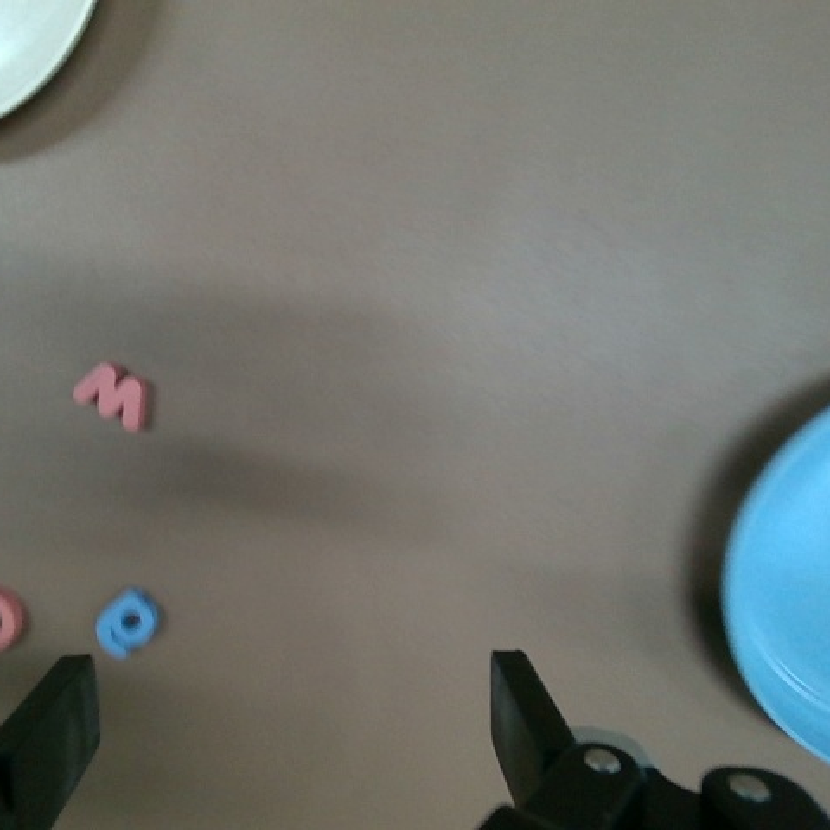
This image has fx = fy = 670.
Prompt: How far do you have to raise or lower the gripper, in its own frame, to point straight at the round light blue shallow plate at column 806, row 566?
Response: 27 mm down

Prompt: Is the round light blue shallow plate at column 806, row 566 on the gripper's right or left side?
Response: right

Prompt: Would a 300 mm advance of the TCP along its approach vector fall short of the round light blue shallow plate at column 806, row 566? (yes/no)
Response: no

